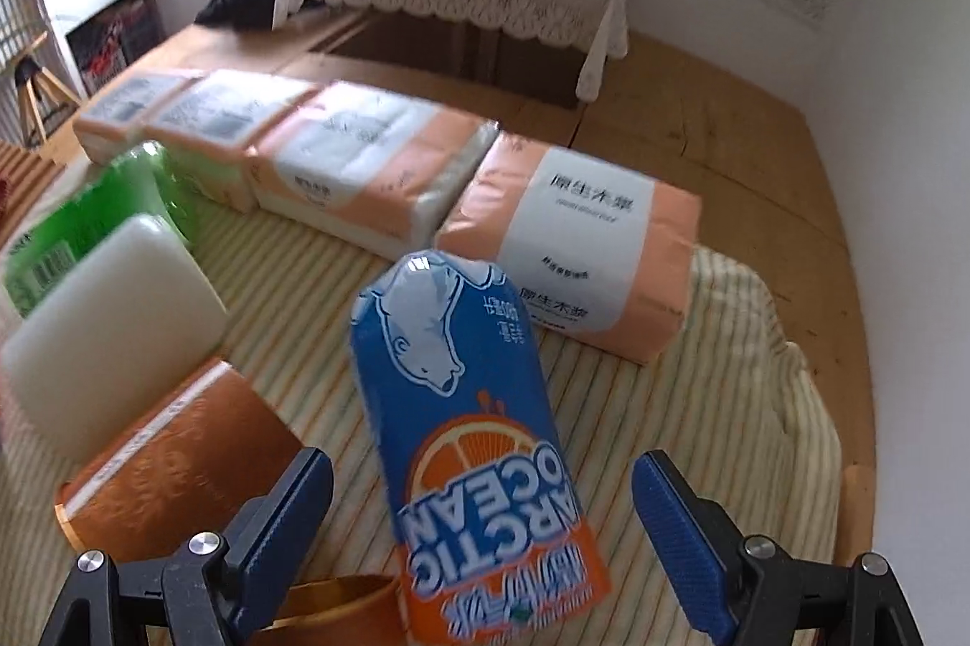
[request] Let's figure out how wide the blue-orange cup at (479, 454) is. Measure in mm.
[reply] 57
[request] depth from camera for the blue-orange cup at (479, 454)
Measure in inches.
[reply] 4.8
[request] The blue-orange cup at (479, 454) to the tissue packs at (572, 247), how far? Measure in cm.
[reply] 9.9
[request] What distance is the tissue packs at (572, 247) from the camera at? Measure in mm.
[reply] 180
